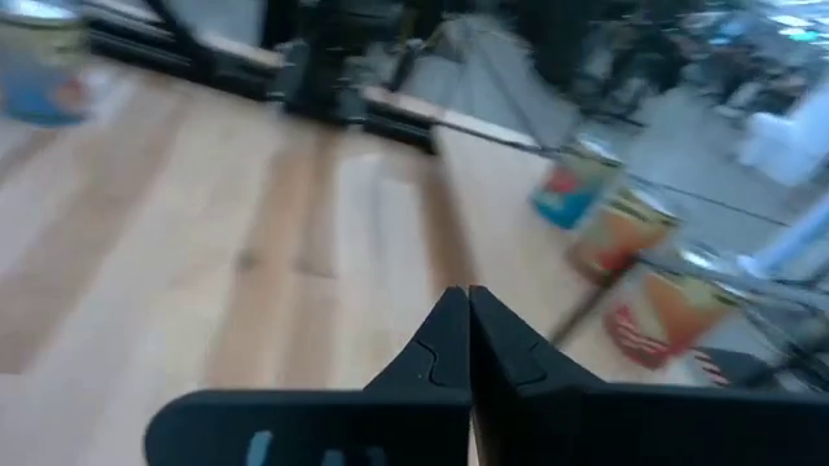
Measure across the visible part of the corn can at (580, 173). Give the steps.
Physical size ≈ 10.0 cm
Endpoints: (546, 218), (602, 147)
Size in pixels = sqrt((602 - 546)^2 + (218 - 147)^2) = 90 px
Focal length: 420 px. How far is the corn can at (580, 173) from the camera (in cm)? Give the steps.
Distance = focal length * physical size / size in pixels = 420 * 10.0 / 90 = 46.7 cm
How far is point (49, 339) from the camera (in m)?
0.251
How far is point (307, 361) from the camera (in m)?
0.303
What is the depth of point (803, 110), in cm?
403.2
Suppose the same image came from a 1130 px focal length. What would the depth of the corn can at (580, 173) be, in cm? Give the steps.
Distance = focal length * physical size / size in pixels = 1130 * 10.0 / 90 = 125.6 cm
